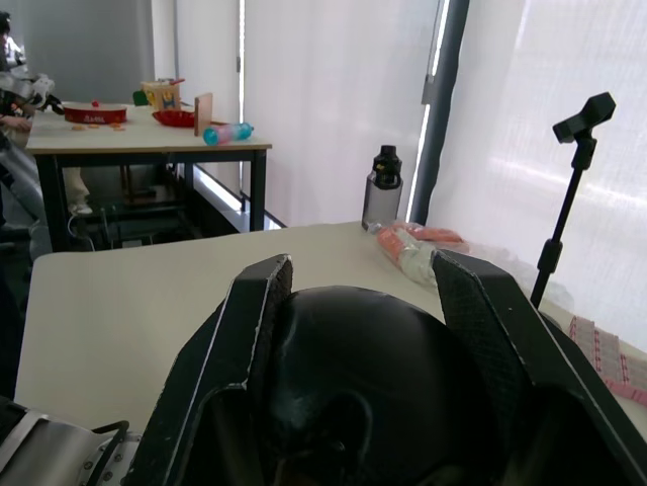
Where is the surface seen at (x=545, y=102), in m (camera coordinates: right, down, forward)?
(0.480, -0.303, 0.838)

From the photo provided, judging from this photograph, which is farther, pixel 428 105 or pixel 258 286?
pixel 428 105

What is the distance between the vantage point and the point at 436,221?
1.140 metres

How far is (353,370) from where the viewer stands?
65 mm

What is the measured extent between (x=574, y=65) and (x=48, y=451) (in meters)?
1.005

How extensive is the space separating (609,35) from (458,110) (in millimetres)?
362

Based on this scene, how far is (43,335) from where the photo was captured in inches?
20.88

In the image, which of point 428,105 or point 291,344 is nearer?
point 291,344

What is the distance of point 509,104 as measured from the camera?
0.910 metres

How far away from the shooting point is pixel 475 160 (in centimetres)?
100.4

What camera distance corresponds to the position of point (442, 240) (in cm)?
81.7

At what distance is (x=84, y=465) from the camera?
270 mm

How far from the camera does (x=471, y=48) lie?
0.978 metres

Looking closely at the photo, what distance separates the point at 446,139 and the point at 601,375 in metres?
0.721

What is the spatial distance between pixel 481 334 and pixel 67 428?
1.077 ft

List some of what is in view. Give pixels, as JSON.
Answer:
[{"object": "white curtains", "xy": [334, 100]}]

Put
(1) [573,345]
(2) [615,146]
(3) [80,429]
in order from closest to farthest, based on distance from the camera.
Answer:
(1) [573,345]
(3) [80,429]
(2) [615,146]

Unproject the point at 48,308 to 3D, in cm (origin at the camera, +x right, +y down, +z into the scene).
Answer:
(-42.4, 10.1, 58.7)
